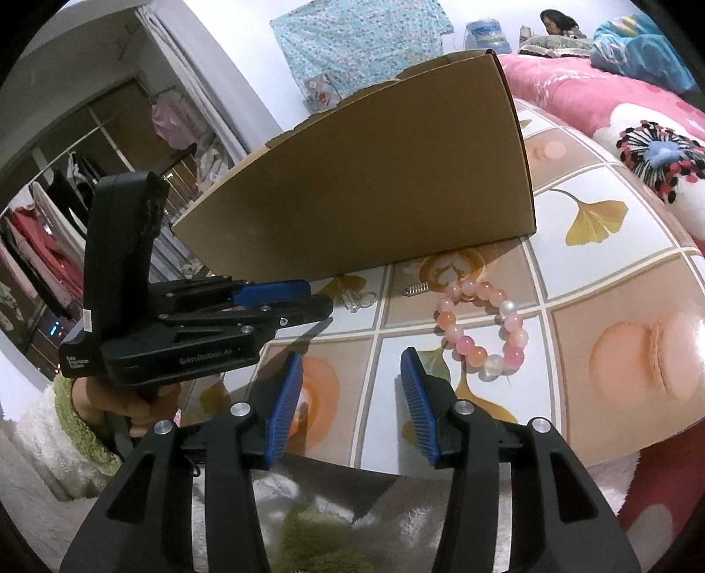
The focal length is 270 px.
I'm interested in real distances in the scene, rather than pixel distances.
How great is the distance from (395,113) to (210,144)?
93.32 inches

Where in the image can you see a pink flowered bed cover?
[617,102]

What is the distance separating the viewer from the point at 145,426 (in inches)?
5.20

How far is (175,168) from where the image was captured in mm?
2195

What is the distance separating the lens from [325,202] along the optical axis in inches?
6.53

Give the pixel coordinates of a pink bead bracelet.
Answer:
(482, 326)

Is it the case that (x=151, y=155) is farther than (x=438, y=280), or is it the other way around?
(x=151, y=155)

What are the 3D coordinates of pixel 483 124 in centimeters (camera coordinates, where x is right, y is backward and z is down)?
(6.6, -10.3, -8.2)

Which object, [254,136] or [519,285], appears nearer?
[519,285]

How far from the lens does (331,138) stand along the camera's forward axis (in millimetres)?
129

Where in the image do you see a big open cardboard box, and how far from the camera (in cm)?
(375, 198), 15.7 cm

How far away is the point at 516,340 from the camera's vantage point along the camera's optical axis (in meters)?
0.109

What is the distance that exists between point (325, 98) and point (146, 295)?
2170 millimetres

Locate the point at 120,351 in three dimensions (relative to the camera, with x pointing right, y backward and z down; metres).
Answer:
(-0.104, -0.087, 0.027)

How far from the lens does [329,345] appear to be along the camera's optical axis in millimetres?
178

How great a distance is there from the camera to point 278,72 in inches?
62.76

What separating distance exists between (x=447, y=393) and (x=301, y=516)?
0.111 meters

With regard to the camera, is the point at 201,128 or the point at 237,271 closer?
the point at 237,271

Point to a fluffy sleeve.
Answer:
(66, 423)

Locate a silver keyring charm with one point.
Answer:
(359, 302)

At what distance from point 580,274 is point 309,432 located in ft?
0.570

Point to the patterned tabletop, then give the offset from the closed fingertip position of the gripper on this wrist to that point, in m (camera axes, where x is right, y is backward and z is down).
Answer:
(581, 264), offset (0.124, 0.024, -0.051)

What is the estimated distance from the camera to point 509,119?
0.316ft
